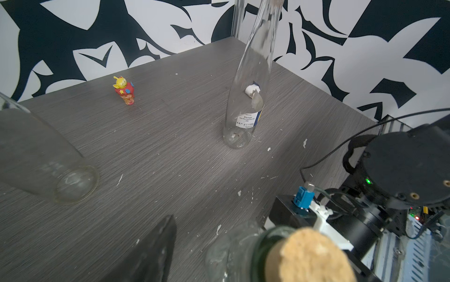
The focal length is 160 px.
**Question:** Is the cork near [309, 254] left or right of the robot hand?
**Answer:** right

